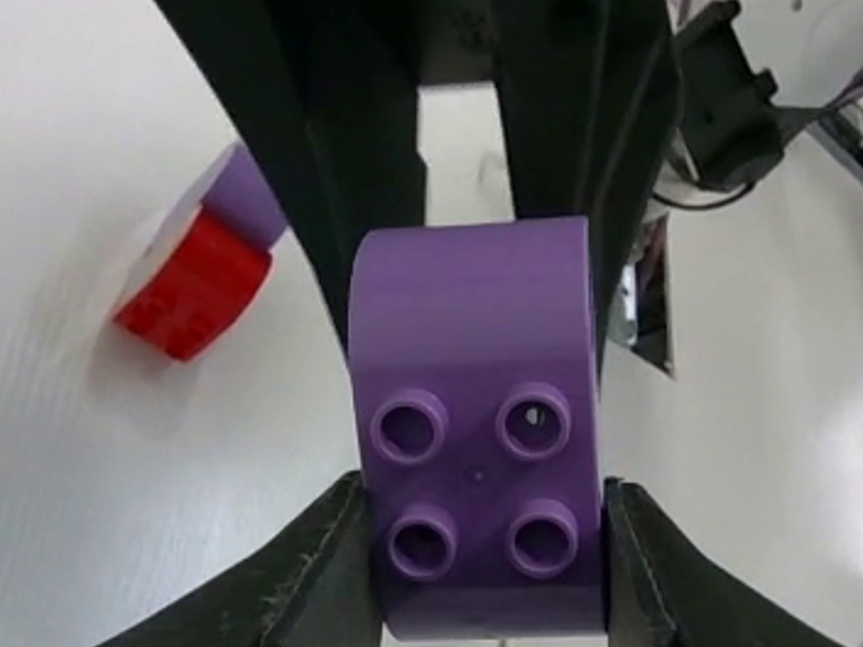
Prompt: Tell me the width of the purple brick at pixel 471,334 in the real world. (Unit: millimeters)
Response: 32 mm.

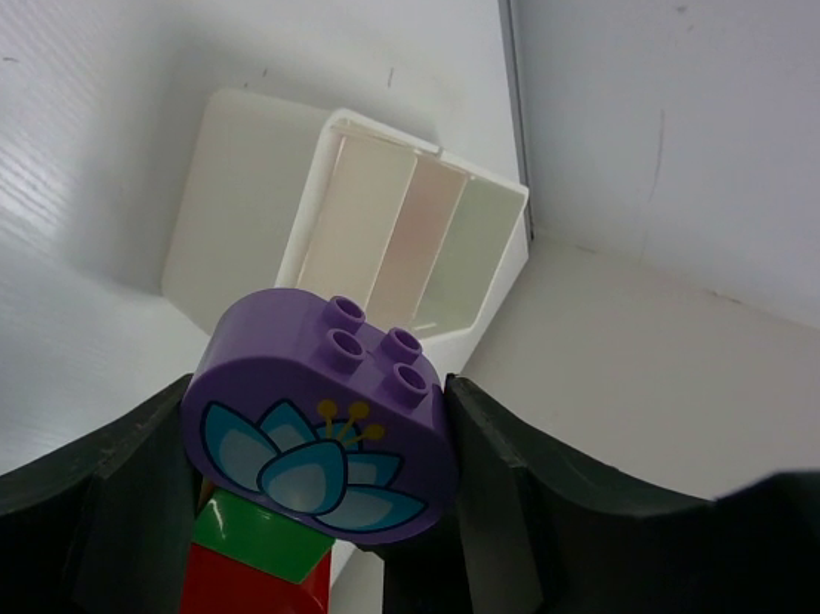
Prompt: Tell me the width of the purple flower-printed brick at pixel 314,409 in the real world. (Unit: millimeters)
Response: 58 mm.

